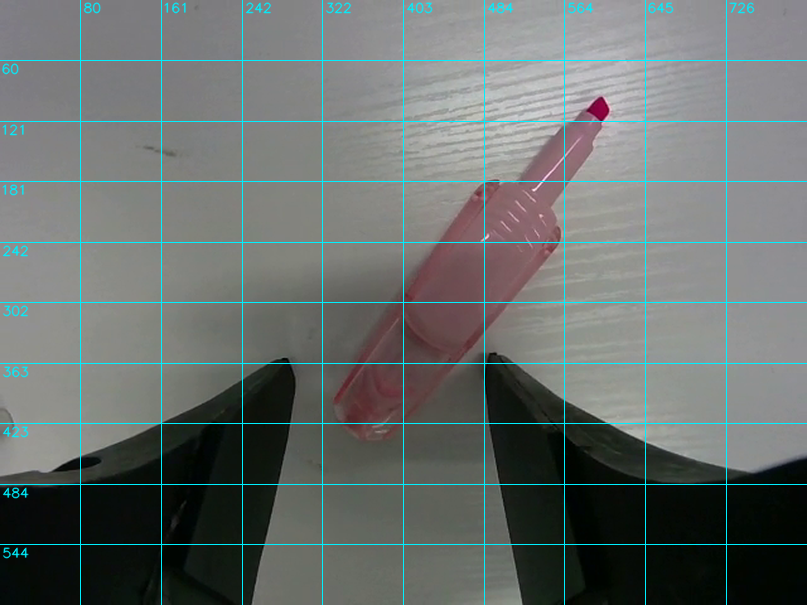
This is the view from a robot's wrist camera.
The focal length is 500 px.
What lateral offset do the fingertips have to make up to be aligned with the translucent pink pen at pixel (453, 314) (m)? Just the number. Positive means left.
-0.018
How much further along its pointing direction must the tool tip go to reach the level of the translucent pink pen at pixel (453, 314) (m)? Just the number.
0.006
